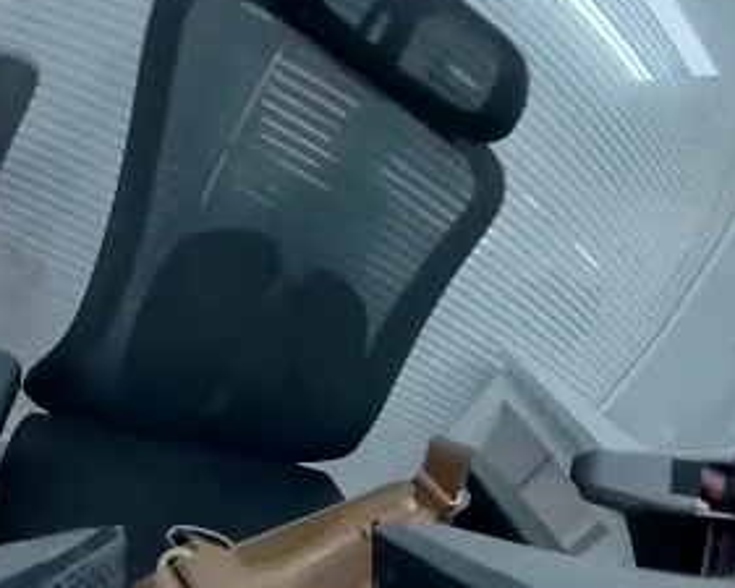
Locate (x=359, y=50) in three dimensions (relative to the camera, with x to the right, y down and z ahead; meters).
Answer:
(0.002, -0.295, 0.452)

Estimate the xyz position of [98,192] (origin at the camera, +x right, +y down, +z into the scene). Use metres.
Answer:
(-0.420, -0.176, 0.529)

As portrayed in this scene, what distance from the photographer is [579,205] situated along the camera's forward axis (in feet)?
2.538

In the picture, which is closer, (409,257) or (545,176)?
(409,257)

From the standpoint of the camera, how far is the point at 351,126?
474mm

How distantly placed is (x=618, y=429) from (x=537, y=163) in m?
0.764

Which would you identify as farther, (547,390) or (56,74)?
(547,390)

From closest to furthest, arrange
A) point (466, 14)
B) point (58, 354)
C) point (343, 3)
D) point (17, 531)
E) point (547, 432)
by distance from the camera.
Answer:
point (17, 531) < point (58, 354) < point (343, 3) < point (466, 14) < point (547, 432)

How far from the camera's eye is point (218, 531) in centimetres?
38.7

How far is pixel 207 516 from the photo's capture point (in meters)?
0.398

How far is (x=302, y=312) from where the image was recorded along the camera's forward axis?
482 mm

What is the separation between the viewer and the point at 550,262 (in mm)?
805

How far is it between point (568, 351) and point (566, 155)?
0.441 meters

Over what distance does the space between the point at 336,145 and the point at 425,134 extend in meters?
0.139

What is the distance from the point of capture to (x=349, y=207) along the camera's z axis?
49.1 centimetres

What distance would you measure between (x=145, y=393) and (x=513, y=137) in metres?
0.707

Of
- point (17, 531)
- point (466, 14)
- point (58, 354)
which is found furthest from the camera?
point (466, 14)

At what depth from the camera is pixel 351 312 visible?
523 mm

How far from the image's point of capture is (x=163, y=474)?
40.6 cm

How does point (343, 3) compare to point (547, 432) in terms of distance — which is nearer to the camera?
point (343, 3)

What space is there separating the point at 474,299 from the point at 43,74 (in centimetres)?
84.3

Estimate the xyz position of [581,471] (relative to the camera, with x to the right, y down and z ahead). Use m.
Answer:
(0.137, 0.105, 0.227)

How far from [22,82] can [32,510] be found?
0.458 m
